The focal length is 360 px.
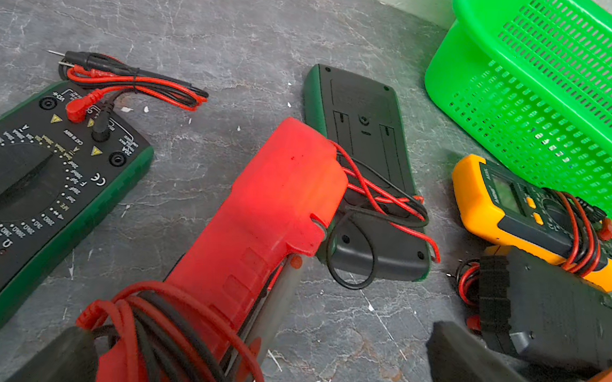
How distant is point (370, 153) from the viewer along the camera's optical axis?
28.7 centimetres

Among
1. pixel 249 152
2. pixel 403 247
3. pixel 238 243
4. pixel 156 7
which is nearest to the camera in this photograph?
pixel 238 243

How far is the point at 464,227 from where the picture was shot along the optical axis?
0.341m

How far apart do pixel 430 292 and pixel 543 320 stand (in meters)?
0.068

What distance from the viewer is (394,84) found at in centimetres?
39.7

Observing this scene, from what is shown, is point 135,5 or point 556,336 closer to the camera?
point 556,336

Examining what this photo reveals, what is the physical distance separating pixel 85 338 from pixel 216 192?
16.8 centimetres

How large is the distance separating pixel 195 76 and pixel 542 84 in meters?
0.286

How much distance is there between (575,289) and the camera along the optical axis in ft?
0.957

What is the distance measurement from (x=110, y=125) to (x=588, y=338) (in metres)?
0.347

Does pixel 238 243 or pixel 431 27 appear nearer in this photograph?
pixel 238 243

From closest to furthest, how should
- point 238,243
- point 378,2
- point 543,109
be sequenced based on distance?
point 238,243
point 543,109
point 378,2

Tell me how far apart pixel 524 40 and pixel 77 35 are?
0.521 m

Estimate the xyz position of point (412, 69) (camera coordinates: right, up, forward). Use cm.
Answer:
(12.1, 13.5, 42.4)

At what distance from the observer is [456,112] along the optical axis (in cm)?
38.7

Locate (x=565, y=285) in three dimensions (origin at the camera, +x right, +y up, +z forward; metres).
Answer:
(0.180, -0.060, 0.287)

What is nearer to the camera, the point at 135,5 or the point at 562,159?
the point at 135,5

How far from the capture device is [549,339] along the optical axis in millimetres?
264

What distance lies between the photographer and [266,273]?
0.160 meters

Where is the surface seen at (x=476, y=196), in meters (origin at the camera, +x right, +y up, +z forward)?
(0.133, -0.001, 0.309)

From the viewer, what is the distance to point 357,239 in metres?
0.240

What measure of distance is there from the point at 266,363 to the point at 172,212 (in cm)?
10.4

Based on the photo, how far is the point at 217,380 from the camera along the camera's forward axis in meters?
0.130
